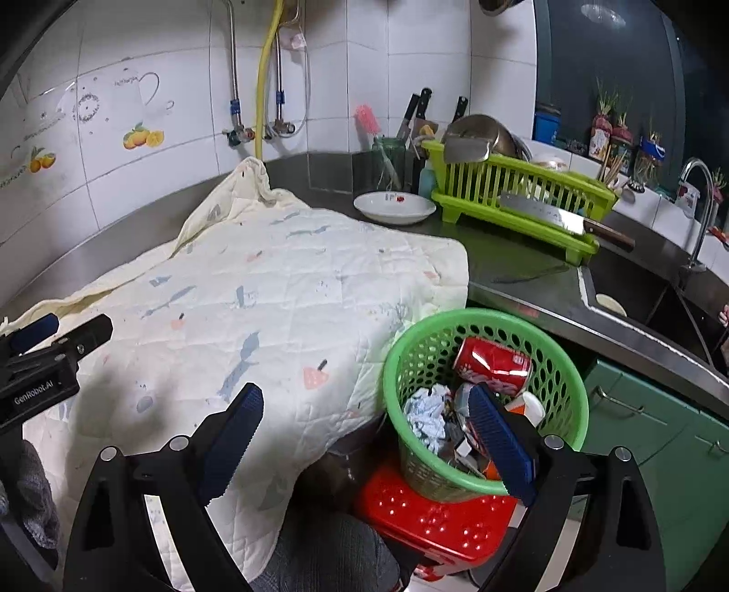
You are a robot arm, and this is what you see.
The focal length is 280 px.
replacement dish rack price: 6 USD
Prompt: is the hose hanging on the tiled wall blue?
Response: No, the hose is yellow.

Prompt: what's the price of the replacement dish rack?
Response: The replacement dish rack is 6 USD.

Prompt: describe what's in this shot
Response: A kitchen with a quilted cloth over the counter, a dish rack by the sink, and a basket of trash on a stool, with black gripper parts in the foreground.

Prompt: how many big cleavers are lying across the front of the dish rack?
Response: There is one cleaver across the front of the rack.

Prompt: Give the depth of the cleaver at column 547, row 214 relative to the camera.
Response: 43.3 cm.

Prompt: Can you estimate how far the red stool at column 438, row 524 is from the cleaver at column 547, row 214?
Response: 59.4 cm.

